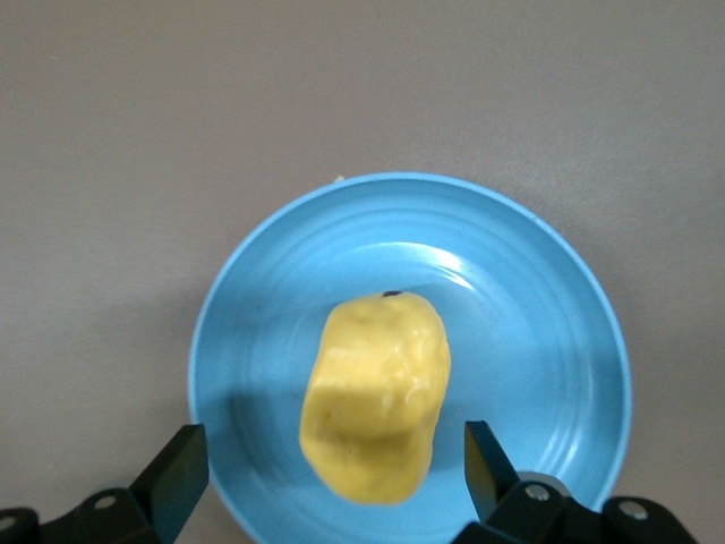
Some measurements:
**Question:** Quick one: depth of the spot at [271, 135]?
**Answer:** Approximately 0.222 meters.

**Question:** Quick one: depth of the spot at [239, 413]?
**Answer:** Approximately 0.216 meters.

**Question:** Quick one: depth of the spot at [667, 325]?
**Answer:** Approximately 0.201 meters.

